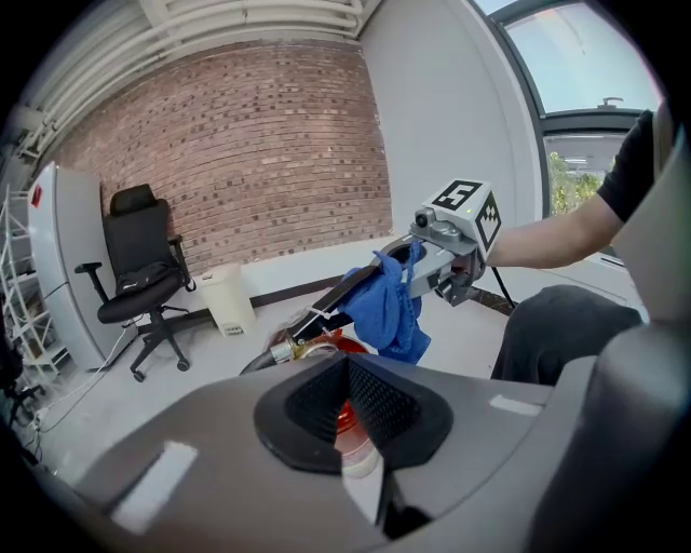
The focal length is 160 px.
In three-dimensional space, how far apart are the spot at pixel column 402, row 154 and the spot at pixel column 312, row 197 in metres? 0.82
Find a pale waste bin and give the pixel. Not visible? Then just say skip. column 230, row 300
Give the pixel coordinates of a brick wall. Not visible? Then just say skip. column 236, row 150
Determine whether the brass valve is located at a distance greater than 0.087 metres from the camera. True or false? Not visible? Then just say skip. True.
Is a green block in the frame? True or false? False.
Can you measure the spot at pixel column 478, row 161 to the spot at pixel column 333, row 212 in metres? 1.06
